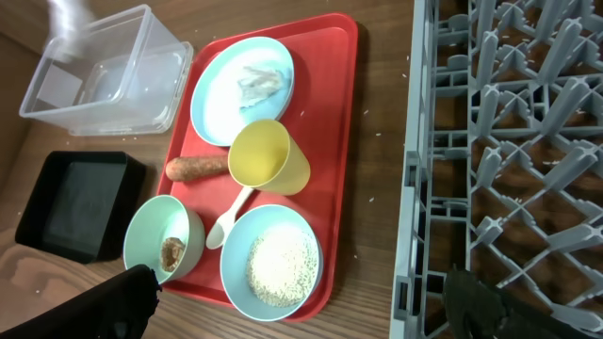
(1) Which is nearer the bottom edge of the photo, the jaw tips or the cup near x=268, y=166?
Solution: the jaw tips
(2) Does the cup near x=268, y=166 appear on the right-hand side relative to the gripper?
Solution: no
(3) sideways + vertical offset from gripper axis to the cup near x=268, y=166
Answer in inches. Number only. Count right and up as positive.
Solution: -1.5, -3.2
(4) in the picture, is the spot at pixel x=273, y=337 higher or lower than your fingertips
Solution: lower
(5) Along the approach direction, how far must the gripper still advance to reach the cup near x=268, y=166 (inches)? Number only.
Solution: 10.7
